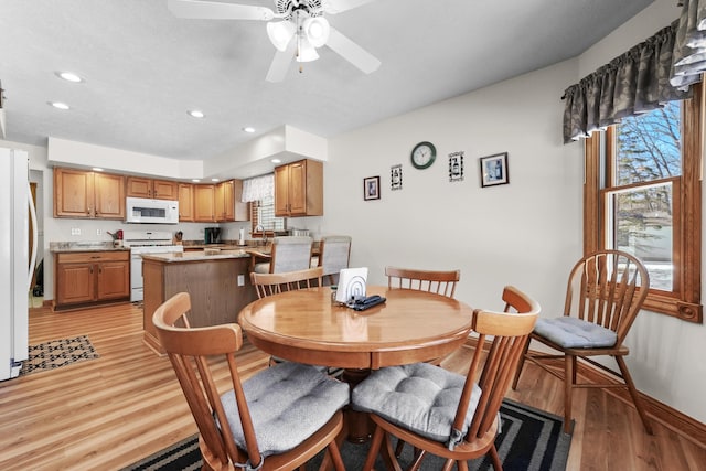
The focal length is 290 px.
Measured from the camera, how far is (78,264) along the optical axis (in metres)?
4.22

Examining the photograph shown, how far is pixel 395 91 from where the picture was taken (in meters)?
2.79

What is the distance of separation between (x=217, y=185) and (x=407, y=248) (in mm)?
4214

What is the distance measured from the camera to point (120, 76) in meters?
2.47

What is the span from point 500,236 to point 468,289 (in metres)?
0.60

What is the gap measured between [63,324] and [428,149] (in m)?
4.74

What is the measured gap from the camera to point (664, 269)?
1.78 meters

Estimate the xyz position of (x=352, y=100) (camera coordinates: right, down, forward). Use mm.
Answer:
(-6, -1383, 2988)

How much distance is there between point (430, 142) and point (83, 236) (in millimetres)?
5533

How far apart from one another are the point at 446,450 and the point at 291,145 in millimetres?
3504

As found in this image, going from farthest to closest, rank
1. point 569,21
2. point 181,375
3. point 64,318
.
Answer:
1. point 64,318
2. point 569,21
3. point 181,375

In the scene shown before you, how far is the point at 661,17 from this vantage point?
168 centimetres

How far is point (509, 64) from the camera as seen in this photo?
2.34 m

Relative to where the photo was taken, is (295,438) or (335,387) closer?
(295,438)

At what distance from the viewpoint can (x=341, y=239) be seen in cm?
329

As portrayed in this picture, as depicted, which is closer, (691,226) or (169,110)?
(691,226)

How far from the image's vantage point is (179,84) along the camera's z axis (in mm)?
2602

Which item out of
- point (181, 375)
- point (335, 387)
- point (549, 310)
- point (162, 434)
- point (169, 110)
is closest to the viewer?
point (181, 375)

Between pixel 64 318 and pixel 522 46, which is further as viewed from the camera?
pixel 64 318

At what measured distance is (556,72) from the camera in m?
2.33

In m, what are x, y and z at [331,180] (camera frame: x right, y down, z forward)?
(-0.30, -0.78, 4.11)

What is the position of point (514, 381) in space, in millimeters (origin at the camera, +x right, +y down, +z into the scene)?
(1129, 1017, 2031)

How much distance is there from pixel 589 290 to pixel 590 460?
1.08 meters
